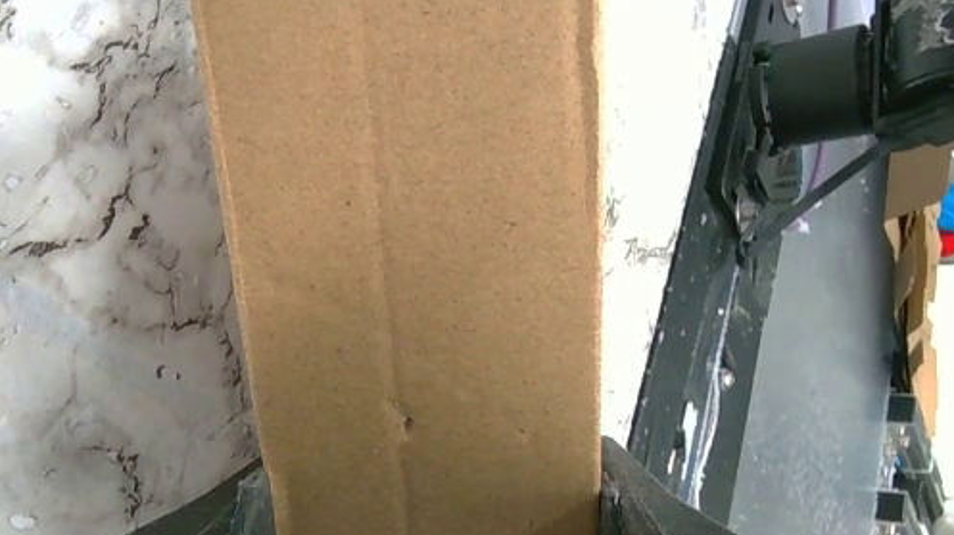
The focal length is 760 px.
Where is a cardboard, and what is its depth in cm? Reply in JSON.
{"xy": [396, 37], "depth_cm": 8.9}
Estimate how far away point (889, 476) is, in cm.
80.6
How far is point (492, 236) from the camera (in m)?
0.098
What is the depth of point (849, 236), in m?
0.649
